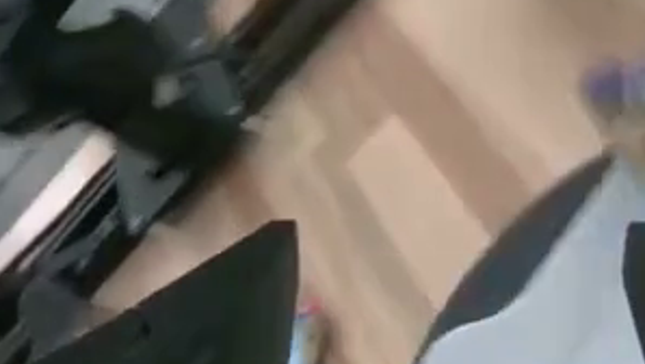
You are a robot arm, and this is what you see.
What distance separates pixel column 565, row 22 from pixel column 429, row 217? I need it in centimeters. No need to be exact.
Looks like 12 cm.
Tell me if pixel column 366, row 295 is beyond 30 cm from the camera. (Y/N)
Y
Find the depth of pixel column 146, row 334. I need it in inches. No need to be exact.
Pixel column 146, row 334 sits about 3 in away.
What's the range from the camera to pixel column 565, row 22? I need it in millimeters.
351 mm, roughly.
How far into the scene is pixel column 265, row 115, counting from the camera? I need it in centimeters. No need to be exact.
I'd say 50 cm.
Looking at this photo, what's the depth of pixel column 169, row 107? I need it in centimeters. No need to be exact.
It's roughly 49 cm from the lens.
